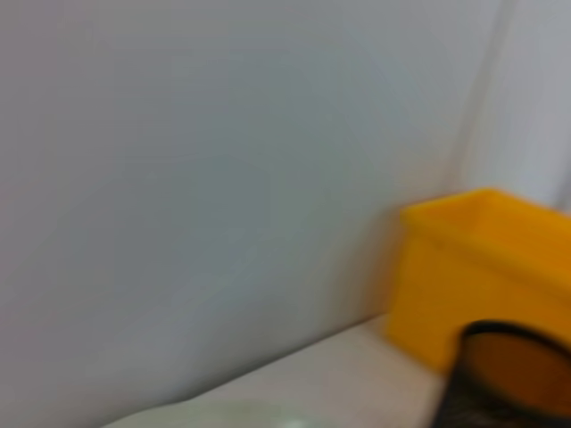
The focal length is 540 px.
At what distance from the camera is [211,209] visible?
319 mm

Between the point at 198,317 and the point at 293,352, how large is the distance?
124 millimetres

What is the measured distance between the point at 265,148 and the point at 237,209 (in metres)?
0.041

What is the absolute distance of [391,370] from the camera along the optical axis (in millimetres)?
441

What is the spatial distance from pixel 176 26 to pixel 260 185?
11.4 centimetres

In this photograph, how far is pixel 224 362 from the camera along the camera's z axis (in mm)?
390

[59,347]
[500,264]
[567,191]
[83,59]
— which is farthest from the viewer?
[567,191]

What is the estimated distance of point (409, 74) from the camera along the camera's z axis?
390 millimetres

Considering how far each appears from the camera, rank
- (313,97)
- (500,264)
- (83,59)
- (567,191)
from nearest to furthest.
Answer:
(83,59)
(313,97)
(500,264)
(567,191)

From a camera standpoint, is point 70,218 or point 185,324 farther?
point 185,324

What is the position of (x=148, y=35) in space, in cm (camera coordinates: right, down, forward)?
(-5.9, -8.3, 25.0)

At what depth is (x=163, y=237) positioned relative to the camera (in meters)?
0.305

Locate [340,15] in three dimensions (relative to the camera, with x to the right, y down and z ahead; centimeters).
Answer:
(3.6, -11.9, 32.3)

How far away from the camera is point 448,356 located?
1.428 ft

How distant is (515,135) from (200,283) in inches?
15.66

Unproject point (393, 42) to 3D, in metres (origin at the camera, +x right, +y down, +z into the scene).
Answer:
(0.076, -0.116, 0.364)

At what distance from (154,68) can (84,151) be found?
0.051 metres

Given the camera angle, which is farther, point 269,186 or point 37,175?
point 269,186

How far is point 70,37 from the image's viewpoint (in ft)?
0.749

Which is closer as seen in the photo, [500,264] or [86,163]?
[86,163]

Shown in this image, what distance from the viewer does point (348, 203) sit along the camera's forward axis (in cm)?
40.9

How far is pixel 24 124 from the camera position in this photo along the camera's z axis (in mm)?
232

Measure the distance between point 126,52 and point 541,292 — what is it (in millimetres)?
302
